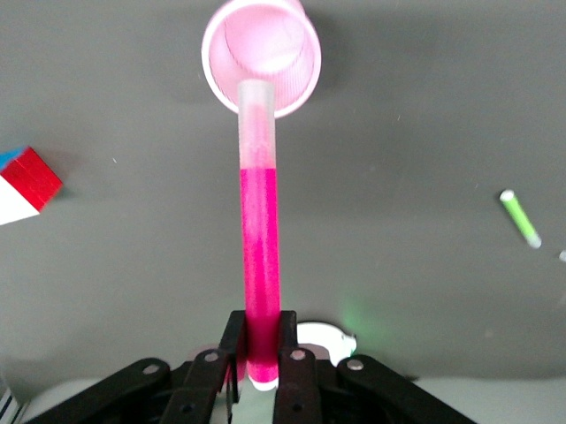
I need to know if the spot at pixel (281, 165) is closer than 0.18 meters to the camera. No.
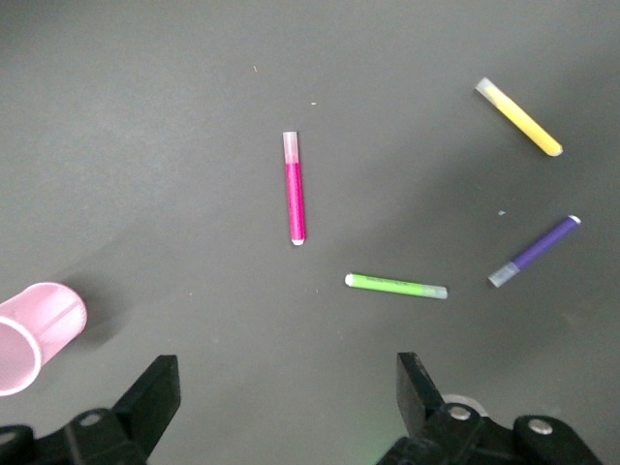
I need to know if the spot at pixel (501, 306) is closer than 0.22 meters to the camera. No.
